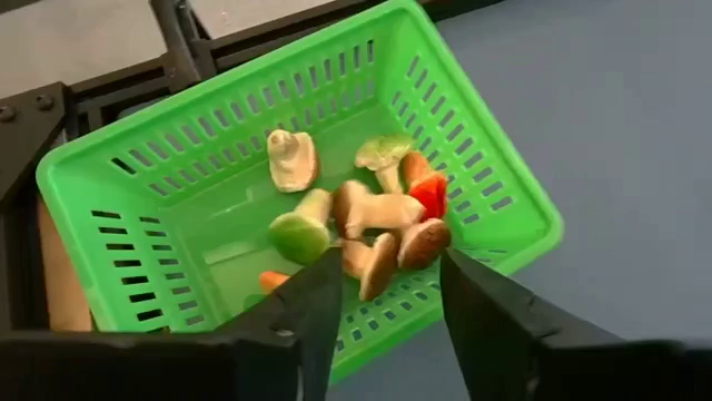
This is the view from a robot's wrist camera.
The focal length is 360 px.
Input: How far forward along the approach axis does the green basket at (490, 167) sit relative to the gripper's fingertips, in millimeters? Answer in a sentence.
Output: Measured along the approach axis, the fingertips are short of the green basket at (490, 167) by 43mm.
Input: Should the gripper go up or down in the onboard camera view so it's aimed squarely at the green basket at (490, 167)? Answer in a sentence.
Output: In the wrist camera frame, the gripper points at the green basket at (490, 167) by going up.
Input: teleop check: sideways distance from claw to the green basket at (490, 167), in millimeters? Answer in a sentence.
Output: The lateral offset of the green basket at (490, 167) from the gripper fingertips is 42mm right.
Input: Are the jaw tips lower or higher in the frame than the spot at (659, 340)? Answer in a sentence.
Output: The jaw tips are higher in the frame.
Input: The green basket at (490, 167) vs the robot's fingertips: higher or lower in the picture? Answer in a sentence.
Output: The green basket at (490, 167) is higher in the picture.
